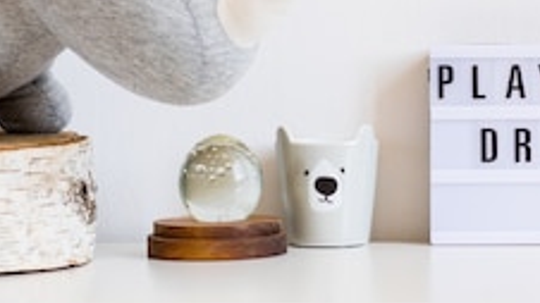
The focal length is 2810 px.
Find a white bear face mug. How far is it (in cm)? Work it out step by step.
Location: (328, 189)
Endpoints: (328, 141), (328, 246)
Apparent size = 246 − 141 = 105 px
Physical size ≈ 8.7 cm
Distance from the camera = focal length × physical size ÷ apparent size = 2810 × 8.7 ÷ 105 = 232.8 cm
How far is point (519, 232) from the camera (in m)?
2.33
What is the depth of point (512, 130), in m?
2.34
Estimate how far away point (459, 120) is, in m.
2.34
